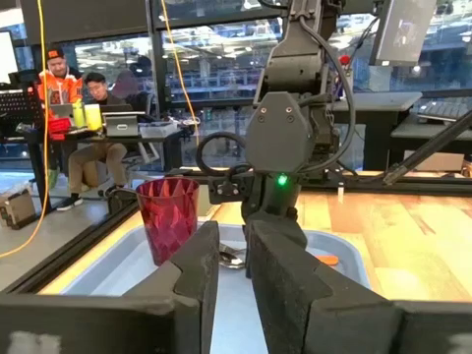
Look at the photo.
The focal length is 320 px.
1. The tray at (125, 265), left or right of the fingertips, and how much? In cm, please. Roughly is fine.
left 12 centimetres
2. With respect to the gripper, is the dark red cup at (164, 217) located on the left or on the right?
left
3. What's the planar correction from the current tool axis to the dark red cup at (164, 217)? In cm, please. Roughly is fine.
left 6 centimetres, down 14 centimetres
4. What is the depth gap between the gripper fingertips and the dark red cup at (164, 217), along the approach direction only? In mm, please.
295 millimetres
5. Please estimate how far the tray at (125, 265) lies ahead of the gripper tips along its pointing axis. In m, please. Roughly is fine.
0.29 metres
